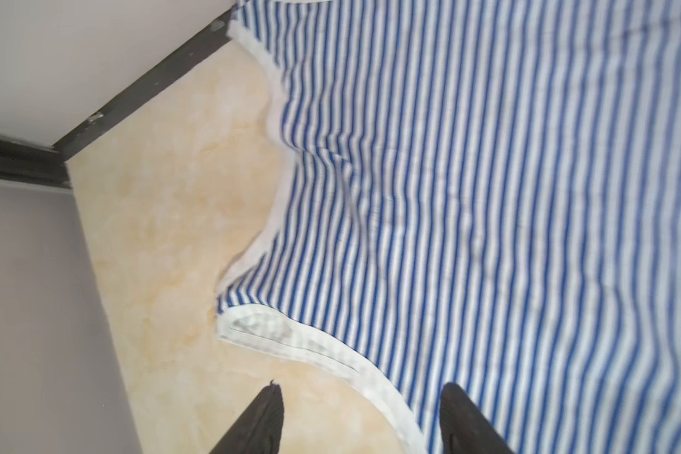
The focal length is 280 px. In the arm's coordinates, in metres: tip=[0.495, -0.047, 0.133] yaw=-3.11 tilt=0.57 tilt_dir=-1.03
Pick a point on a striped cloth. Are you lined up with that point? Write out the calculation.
Striped cloth: pixel (518, 236)
Spot straight below the gripper: (402, 321)
Gap right in the picture ≈ 0.078 m
Gap up in the picture ≈ 0.059 m
Picture right, in the arm's axes = (cos(yaw), sin(yaw)) = (cos(-3.11), sin(-3.11)) = (-1.000, -0.032)
Picture up, in the arm's axes = (-sin(yaw), cos(yaw)) = (0.032, -1.000)
Move = gap right × picture right + gap up × picture up = 0.078 × (-1.000, -0.032) + 0.059 × (0.032, -1.000) = (-0.076, -0.061) m
Target = tip + move = (0.495, -0.047) + (-0.076, -0.061) = (0.419, -0.108) m
Distance to move = √((-0.076)² + (-0.061)²) = 0.097 m
Lined up (within 0.02 m)? 0.097 ≥ 0.02, so no
